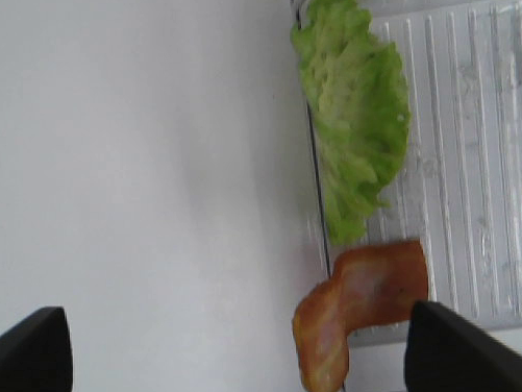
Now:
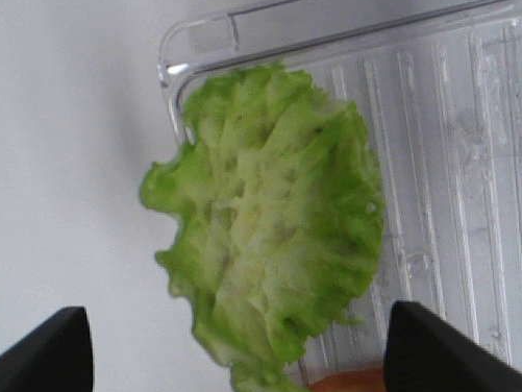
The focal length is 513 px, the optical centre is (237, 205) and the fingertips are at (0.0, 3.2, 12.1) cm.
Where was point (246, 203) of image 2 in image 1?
[326, 89]
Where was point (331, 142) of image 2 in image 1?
[377, 70]
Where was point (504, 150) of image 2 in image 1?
[489, 87]
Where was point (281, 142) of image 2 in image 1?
[349, 58]
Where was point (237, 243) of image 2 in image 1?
[320, 113]
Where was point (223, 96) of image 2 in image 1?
[326, 9]
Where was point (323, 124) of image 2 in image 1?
[374, 52]
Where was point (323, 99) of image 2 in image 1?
[375, 40]
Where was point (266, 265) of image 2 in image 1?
[330, 146]
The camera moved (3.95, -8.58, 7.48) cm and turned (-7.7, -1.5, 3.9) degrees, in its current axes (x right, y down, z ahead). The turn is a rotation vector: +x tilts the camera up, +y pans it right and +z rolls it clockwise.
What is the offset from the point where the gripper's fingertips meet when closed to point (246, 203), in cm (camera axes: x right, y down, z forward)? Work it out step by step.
Same point in image 1: (326, 89)
Lens distortion: small
With the camera's turn undone = (326, 89) rotated by (7.7, 1.5, -3.9) degrees = (333, 6)
Disparity in y = 6 - 203 = -197 px
Pixels from centre = 6 - 205 = -199 px
Depth = (focal length * move down - pixels from centre * move ahead) / disparity = (513 * (-8.58) - (-199) * 7.48) / (-197) = (-4401.54 - (-1488.52)) / (-197) = -2913.02 / (-197) = 14.8 cm
Right of the camera = (x - centre x) * depth / focal length = (246 - 237) * 14.8 / 513 = 0.3 cm
Down from the camera = (y - centre y) * depth / focal length = (203 - 205) * 14.8 / 513 = -0.1 cm
From the fingertips = (right, down, depth) - fingertips = (0.3, -0.1, 14.8) - (0.0, 3.2, 12.1) = (0.3, -3.3, 2.7) cm
Would the fingertips close on that exact spot? no
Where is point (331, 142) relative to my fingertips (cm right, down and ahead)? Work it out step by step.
Same point in image 1: (377, 70)
Lens distortion: small
With the camera's turn undone = (377, 70) rotated by (7.7, 1.5, -3.9) degrees = (386, -19)
Disparity in y = -19 - 142 = -161 px
Pixels from centre = -19 - 205 = -224 px
Depth = (focal length * move down - pixels from centre * move ahead) / disparity = (513 * (-8.58) - (-224) * 7.48) / (-161) = (-4401.54 - (-1675.52)) / (-161) = -2726.02 / (-161) = 16.9 cm
Right of the camera = (x - centre x) * depth / focal length = (331 - 237) * 16.9 / 513 = 3.1 cm
Down from the camera = (y - centre y) * depth / focal length = (142 - 205) * 16.9 / 513 = -2.1 cm
From the fingertips = (right, down, depth) - fingertips = (3.1, -2.1, 16.9) - (0.0, 3.2, 12.1) = (3.1, -5.3, 4.8) cm
Would the fingertips close on that exact spot? no
